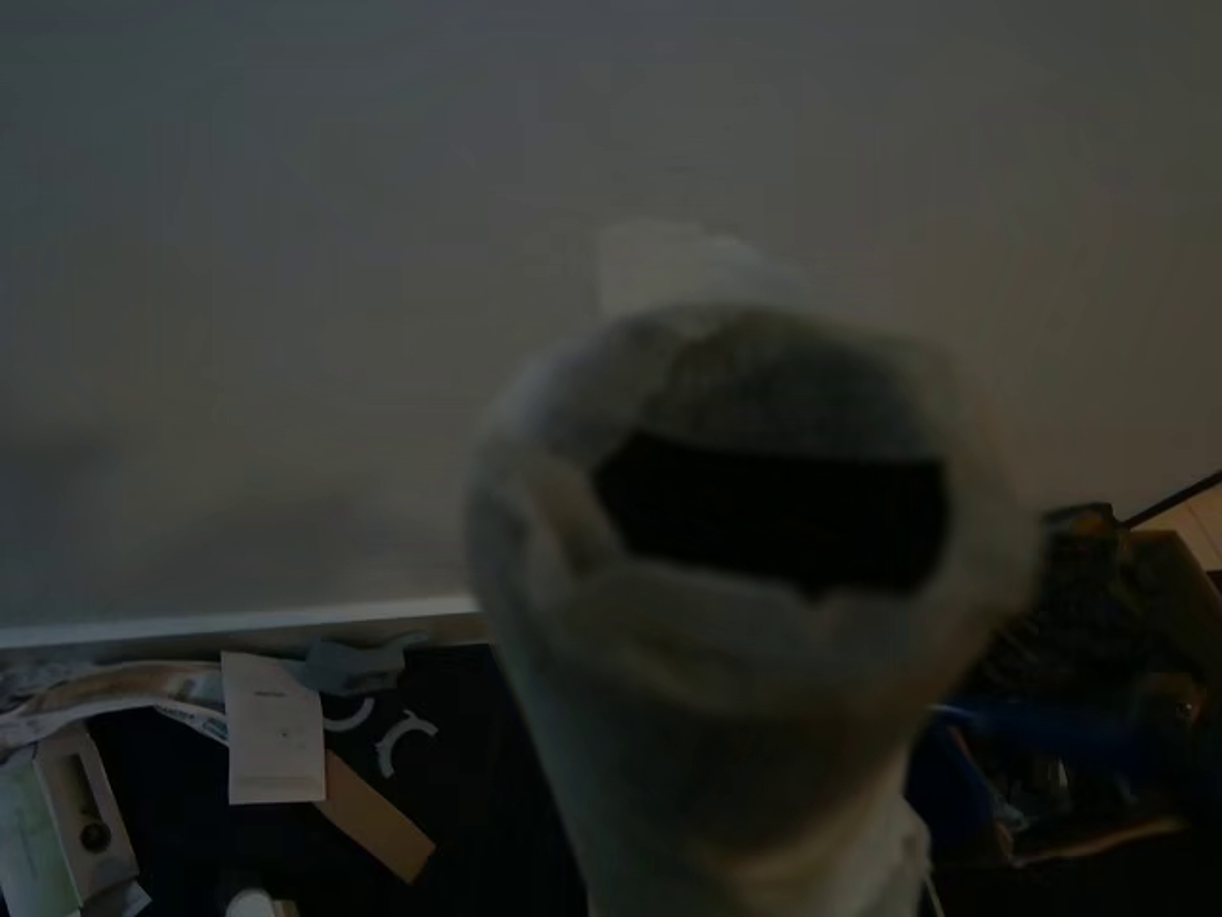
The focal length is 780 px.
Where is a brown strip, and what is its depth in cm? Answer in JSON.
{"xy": [373, 824], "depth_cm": 74.4}
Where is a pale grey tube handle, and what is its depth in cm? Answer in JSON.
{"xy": [743, 595], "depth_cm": 11.0}
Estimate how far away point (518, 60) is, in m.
0.320
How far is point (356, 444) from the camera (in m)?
0.530
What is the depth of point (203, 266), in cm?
38.1
